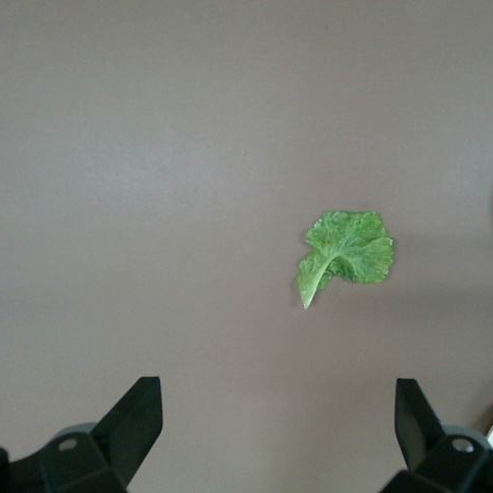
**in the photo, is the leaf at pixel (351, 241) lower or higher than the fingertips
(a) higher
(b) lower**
a

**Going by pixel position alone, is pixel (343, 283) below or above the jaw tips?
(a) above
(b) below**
a

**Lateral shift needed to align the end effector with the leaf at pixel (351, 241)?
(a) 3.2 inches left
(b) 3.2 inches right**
b

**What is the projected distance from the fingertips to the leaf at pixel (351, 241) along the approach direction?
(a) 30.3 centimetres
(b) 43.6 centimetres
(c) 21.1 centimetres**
b

